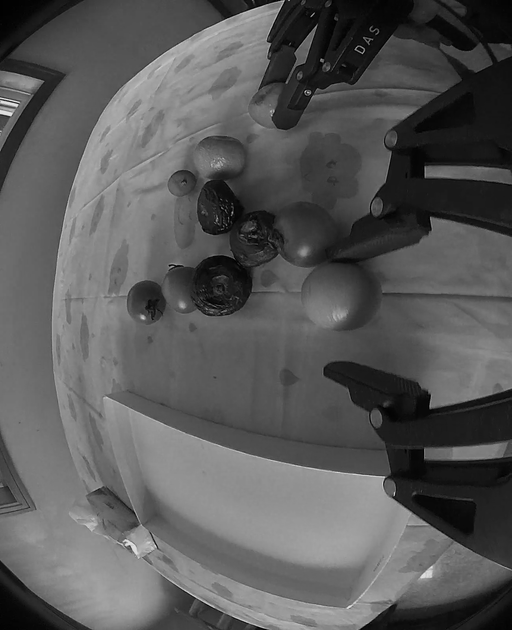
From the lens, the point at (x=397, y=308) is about 12.0 centimetres away.
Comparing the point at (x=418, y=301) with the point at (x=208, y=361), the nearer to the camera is the point at (x=418, y=301).
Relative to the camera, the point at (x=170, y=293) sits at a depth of 15.8 centimetres.
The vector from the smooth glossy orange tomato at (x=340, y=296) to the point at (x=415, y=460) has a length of 7.7 centimetres.
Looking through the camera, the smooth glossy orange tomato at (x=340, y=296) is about 10.7 centimetres away.
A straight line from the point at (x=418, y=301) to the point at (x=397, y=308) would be 1.3 centimetres long.
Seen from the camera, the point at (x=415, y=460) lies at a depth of 6.1 centimetres.
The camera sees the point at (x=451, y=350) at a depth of 10.5 centimetres.
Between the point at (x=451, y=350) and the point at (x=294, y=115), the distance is 17.9 centimetres.
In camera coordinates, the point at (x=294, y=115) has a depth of 12.5 centimetres.
